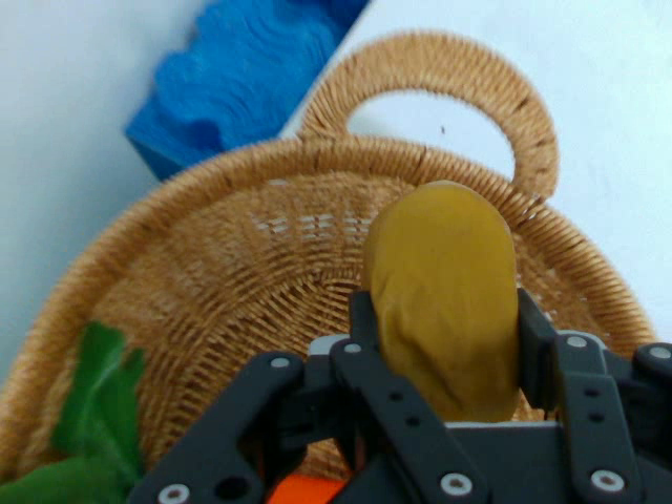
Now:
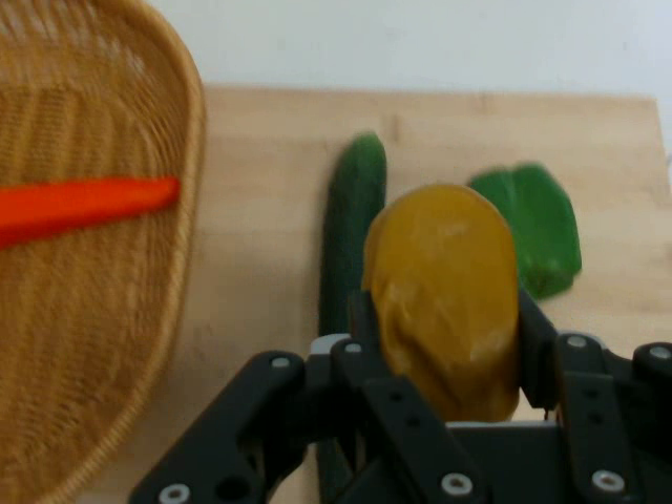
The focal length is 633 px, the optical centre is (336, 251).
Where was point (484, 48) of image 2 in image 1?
out of view
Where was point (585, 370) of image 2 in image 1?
on the gripper
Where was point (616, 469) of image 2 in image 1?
on the gripper
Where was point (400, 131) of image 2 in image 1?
out of view
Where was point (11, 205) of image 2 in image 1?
out of view
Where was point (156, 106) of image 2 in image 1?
hidden
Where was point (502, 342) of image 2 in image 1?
moved
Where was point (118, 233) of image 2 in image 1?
out of view
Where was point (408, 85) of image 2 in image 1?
out of view
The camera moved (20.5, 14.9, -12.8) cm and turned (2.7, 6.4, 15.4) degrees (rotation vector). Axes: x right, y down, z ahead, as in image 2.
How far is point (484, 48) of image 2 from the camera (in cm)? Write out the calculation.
In image 1: out of view, so can't triangulate
Estimated depth ≈ 48.1 cm
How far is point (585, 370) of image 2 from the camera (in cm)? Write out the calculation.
In image 1: it moves with the camera, so can't triangulate
Estimated depth ≈ 13.3 cm
